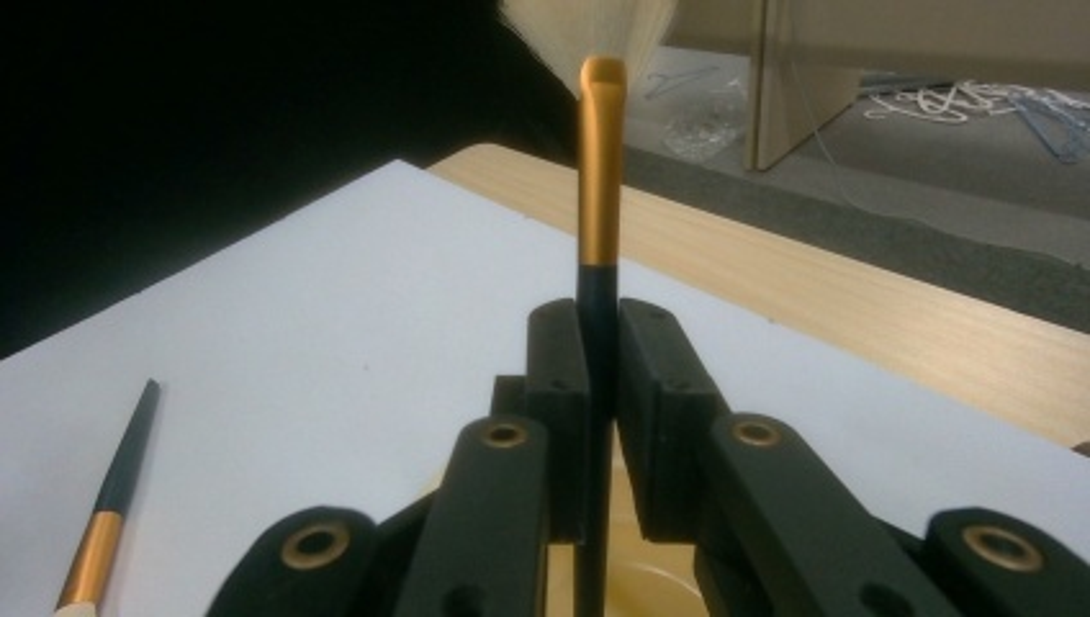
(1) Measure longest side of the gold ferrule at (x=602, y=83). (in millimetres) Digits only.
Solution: 31
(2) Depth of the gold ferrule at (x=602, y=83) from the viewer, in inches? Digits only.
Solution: 3.3
